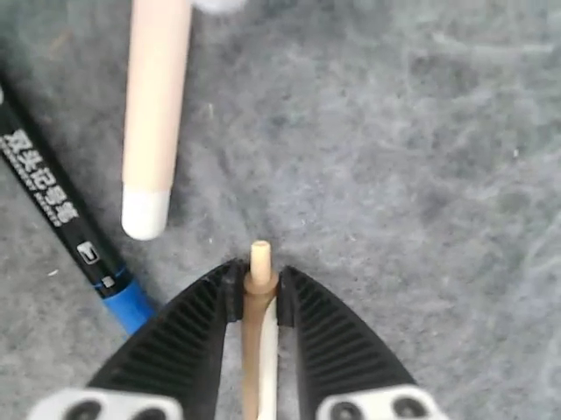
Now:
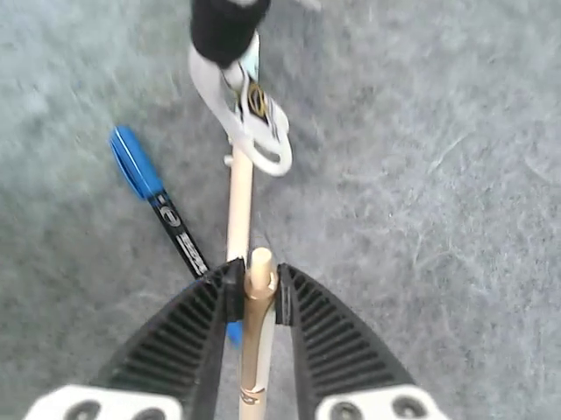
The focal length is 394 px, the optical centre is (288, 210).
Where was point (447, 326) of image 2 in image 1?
[544, 363]
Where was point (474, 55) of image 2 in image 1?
out of view
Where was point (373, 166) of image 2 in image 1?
[515, 18]
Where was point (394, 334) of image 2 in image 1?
[444, 363]
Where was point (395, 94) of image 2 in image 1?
out of view
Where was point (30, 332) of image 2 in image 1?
out of view
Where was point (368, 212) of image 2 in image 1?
[466, 133]
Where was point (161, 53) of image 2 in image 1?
out of view
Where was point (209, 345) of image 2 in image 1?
on the gripper
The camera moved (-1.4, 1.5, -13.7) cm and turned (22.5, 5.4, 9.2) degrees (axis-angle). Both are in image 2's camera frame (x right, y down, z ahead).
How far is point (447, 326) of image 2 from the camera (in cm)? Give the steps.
Match in image 1: (544, 363)
Lens distortion: small
Without the rotation = (544, 363) rotated by (-22.5, -5.4, -9.2) degrees = (586, 511)
Parallax in y = 511 - 326 = 185 px
Pixels from centre = 511 - 210 = 301 px
Depth = (focal length * move down - pixels from centre * move ahead) / parallax = (394 * 1.5 - 301 * (-13.7)) / 185 = (591 - (-4123.7)) / 185 = 4714.7 / 185 = 25.5 cm
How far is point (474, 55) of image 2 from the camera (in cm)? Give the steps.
Match in image 1: out of view, so can't triangulate
Depth by eye ~ 26.4 cm
